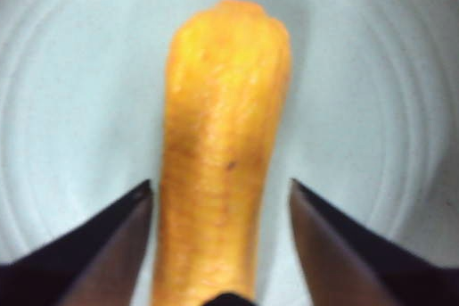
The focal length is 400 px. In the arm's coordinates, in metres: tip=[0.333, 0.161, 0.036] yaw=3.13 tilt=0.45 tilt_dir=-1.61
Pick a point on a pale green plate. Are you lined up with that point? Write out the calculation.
Pale green plate: pixel (46, 78)
Where the gripper would land: (221, 189)
Offset right in the picture ≈ -0.067 m
Offset up in the picture ≈ 0.039 m
Picture right, in the arm's axes = (cos(yaw), sin(yaw)) = (cos(3.13), sin(3.13)) = (-1.000, 0.012)
Picture up, in the arm's axes = (-sin(yaw), cos(yaw)) = (-0.012, -1.000)
Move = offset right * picture right + offset up * picture up = -0.067 * (-1.000, 0.012) + 0.039 * (-0.012, -1.000) = (0.067, -0.040) m
New position = tip + move = (0.333, 0.161) + (0.067, -0.040) = (0.400, 0.121) m
Length of the move = sqrt(0.067^2 + (-0.040)^2) = 0.078 m
Lined up (within 0.02 m)? 0.078 >= 0.02, so no
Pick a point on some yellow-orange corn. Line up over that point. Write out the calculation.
Yellow-orange corn: pixel (224, 141)
Where the gripper would land: (221, 189)
Offset right in the picture ≈ 0.000 m
Offset up in the picture ≈ 0.016 m
Picture right, in the arm's axes = (cos(yaw), sin(yaw)) = (cos(3.13), sin(3.13)) = (-1.000, 0.012)
Picture up, in the arm's axes = (-sin(yaw), cos(yaw)) = (-0.012, -1.000)
Move = offset right * picture right + offset up * picture up = 0.000 * (-1.000, 0.012) + 0.016 * (-0.012, -1.000) = (0.000, -0.016) m
New position = tip + move = (0.333, 0.161) + (0.000, -0.016) = (0.333, 0.145) m
Length of the move = sqrt(0.000^2 + (-0.016)^2) = 0.016 m
Lined up to begin with (within 0.02 m)? 0.016 < 0.02, so yes
